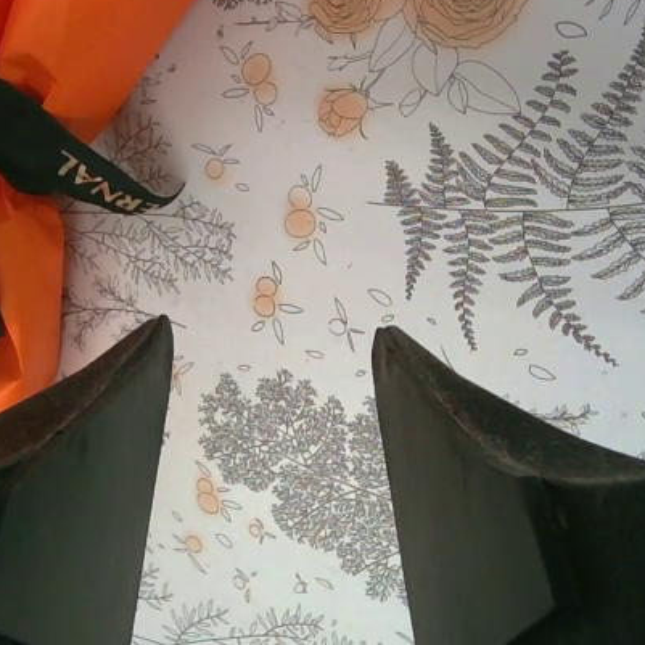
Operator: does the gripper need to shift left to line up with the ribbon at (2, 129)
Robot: yes
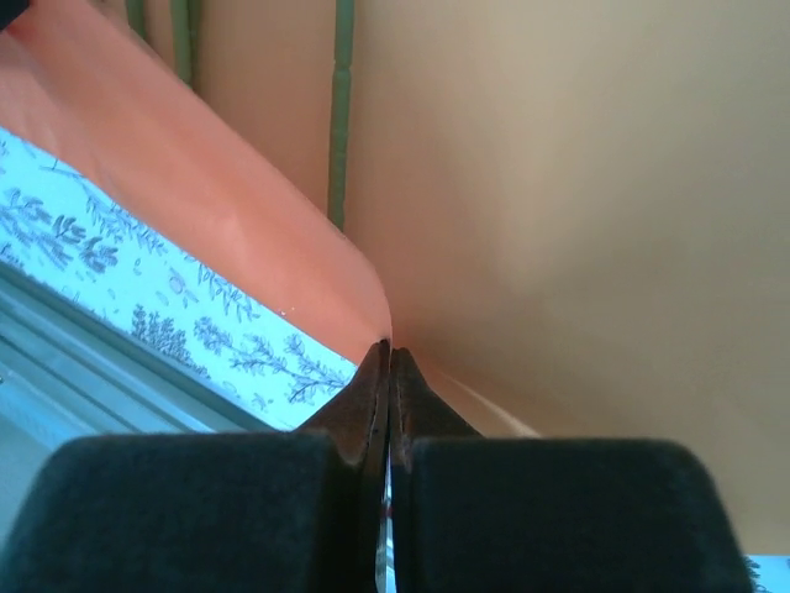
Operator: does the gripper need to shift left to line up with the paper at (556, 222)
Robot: no
